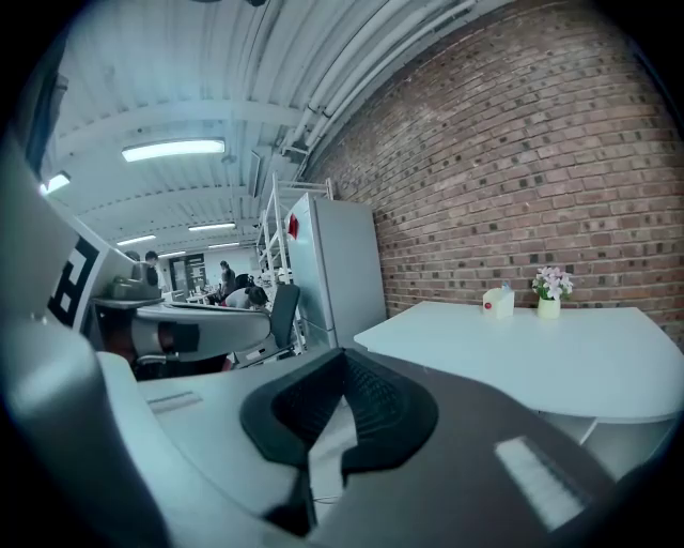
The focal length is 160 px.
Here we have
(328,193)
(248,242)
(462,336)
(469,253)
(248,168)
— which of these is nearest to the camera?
(462,336)

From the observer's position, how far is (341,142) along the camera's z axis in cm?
140.4

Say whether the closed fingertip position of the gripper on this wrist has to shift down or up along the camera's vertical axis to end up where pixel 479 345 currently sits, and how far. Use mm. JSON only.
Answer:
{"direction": "down", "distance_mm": 191}

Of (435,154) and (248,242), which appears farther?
(248,242)

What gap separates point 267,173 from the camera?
1.983 metres

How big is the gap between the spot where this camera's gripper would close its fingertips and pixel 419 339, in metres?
0.574

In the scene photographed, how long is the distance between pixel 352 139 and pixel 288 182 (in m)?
0.726

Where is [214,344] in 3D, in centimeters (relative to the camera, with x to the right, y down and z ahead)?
(-8.9, 5.0, 8.7)

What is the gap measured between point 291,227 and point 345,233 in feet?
1.236

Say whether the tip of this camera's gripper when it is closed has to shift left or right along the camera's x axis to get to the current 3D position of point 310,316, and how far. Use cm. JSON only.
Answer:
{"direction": "left", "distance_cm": 23.4}

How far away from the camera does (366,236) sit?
1130mm

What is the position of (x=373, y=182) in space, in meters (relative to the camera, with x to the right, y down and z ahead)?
(0.226, -0.701, 1.181)

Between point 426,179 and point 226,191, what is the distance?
127.44 inches

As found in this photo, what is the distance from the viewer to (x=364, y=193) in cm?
128.4

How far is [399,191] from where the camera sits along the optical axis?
1.013 m

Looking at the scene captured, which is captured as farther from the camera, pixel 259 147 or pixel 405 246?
pixel 259 147

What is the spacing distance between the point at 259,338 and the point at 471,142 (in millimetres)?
1109

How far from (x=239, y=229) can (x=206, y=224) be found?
2.891 feet

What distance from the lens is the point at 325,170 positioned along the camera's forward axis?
172.4cm

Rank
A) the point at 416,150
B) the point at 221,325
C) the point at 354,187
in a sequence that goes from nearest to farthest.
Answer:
the point at 221,325 < the point at 416,150 < the point at 354,187

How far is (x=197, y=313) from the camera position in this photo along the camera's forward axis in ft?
0.265

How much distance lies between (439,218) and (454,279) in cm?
35.8

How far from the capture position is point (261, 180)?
2.197 metres

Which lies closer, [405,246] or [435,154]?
[435,154]

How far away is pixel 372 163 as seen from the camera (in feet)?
3.756

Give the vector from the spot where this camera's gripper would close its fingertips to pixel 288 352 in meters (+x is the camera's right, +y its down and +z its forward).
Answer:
(-0.322, 0.420, 0.743)

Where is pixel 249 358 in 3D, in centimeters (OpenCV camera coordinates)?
(-53.5, 48.8, 76.7)
